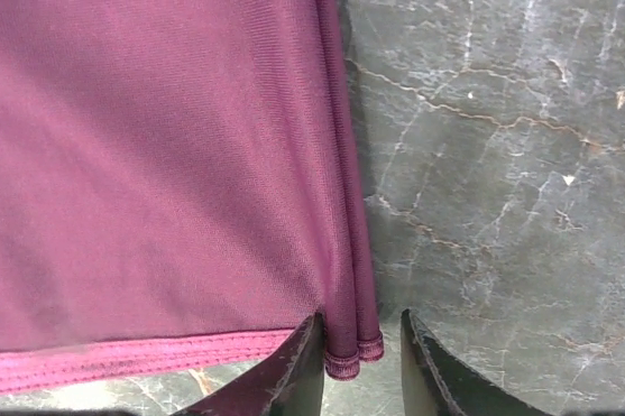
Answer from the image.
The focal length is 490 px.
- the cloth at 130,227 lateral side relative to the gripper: left
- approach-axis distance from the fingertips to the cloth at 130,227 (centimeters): 2
